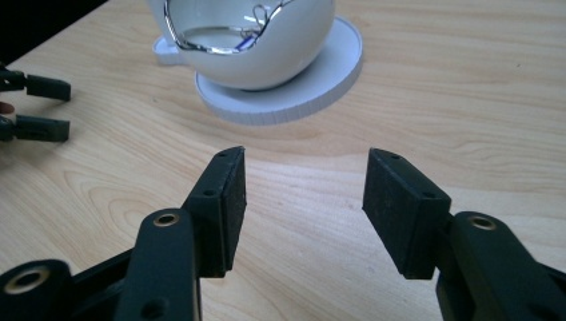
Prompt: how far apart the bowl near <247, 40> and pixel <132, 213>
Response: 6.1 inches

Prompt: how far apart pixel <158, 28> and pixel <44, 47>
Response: 8.2 inches

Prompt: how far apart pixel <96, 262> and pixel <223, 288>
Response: 3.9 inches

